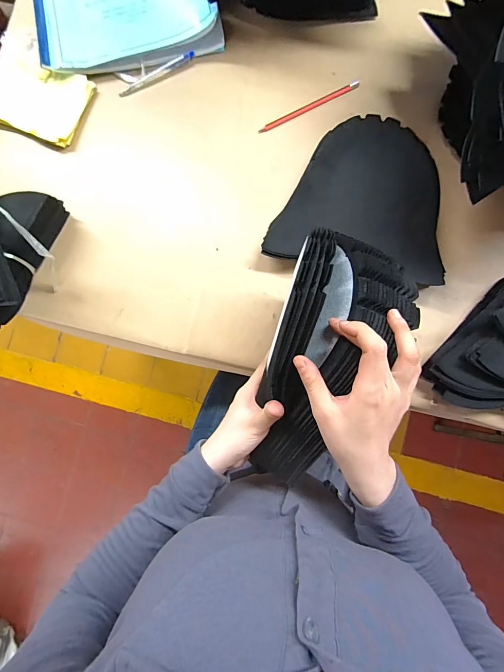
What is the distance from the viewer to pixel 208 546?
0.236 m

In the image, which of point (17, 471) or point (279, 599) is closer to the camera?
point (279, 599)

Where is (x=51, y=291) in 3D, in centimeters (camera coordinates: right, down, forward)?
(-31.3, -7.0, 50.0)

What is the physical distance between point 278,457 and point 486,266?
43.1 centimetres

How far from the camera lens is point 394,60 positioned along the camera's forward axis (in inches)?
20.08

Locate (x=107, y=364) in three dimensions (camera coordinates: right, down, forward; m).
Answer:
(-0.561, 0.109, 1.245)

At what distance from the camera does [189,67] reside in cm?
52.2

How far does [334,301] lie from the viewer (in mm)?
324

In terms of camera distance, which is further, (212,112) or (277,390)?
(212,112)

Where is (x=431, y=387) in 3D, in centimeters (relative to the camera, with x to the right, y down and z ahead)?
(26.1, 7.5, 46.5)

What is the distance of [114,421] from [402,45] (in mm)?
1298

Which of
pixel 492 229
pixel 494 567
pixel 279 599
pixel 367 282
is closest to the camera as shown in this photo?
pixel 279 599

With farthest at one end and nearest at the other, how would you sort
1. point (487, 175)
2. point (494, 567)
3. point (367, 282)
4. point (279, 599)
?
point (494, 567)
point (487, 175)
point (367, 282)
point (279, 599)

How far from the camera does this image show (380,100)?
0.509 m

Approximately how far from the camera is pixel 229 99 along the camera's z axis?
0.521 m

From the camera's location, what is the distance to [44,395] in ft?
4.071

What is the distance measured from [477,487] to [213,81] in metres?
1.434

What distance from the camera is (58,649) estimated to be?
246 millimetres

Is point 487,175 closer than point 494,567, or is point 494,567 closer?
point 487,175

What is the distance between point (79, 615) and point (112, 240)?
469 mm

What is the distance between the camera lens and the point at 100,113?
526 mm

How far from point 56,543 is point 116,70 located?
142.0cm

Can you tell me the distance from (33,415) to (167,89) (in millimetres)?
1230
